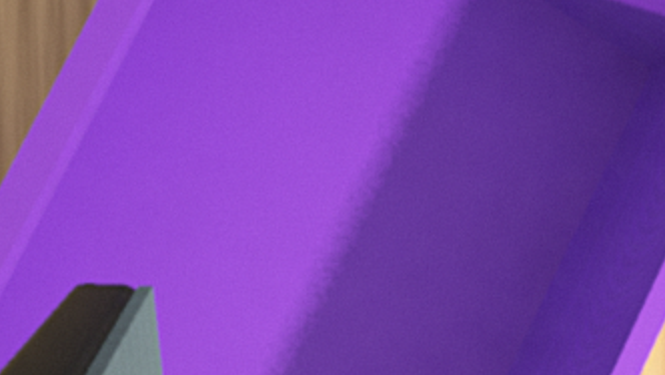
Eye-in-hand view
Project the fingertip-to-bin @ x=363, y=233 vector onto the approach axis: how long is it? Measure in inches. Answer: 5.6 in
Which side of the fingers is the bin on, and how far over? Measure in inches. Answer: 1.0 in to the left
